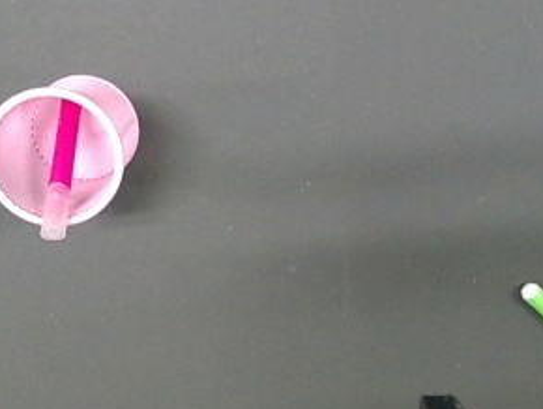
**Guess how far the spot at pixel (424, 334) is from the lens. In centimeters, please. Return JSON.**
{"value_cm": 60.7}

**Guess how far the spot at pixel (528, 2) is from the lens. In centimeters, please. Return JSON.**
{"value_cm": 53.3}

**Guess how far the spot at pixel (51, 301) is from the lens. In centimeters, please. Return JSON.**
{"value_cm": 58.7}

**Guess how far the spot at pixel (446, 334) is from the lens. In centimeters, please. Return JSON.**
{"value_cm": 60.8}

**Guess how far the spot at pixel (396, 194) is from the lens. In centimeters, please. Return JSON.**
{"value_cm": 57.2}

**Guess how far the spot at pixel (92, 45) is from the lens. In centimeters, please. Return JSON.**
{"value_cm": 52.9}

